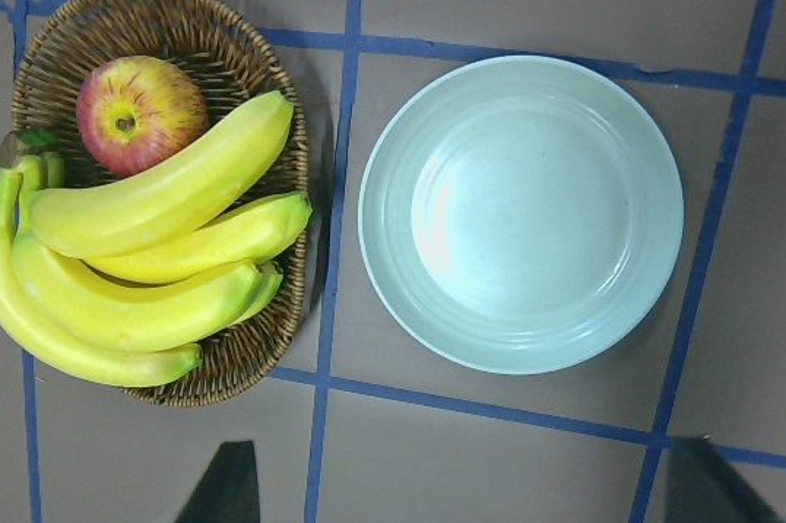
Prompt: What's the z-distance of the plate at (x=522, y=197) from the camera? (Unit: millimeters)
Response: It's about 431 millimeters away.

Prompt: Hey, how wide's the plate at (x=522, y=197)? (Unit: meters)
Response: Probably around 0.196 meters.

